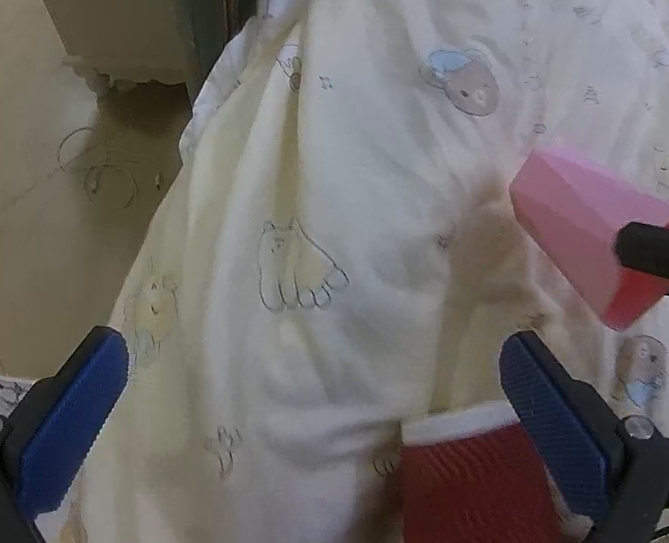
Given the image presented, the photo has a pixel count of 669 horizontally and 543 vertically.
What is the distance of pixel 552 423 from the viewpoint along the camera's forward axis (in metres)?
0.077

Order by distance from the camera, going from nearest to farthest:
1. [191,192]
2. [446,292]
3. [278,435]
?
[278,435] < [191,192] < [446,292]

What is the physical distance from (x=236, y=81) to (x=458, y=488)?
269 mm

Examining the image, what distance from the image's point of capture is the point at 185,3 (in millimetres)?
300

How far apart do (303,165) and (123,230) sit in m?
0.645

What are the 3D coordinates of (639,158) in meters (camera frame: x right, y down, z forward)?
(0.251, -0.081, 0.289)

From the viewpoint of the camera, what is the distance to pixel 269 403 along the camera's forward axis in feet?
0.589

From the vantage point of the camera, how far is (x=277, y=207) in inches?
7.62

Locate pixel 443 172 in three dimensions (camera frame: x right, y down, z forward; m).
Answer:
(0.058, -0.051, 0.225)

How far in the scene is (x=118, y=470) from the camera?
0.185 m

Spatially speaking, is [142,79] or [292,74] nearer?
[292,74]

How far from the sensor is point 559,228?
0.655 feet

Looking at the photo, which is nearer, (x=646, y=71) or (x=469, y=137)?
(x=469, y=137)

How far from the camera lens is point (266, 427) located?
0.577ft

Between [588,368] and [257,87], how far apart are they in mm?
253

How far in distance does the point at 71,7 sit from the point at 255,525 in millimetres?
763

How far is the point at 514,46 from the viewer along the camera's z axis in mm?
269

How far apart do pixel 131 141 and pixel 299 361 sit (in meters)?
0.757

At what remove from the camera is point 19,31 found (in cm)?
82.3

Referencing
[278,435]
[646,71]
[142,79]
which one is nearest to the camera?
[278,435]

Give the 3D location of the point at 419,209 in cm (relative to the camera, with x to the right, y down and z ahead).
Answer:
(4.3, -3.0, 21.6)

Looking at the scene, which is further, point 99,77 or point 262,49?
point 99,77

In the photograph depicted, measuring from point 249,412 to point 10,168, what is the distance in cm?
89.3
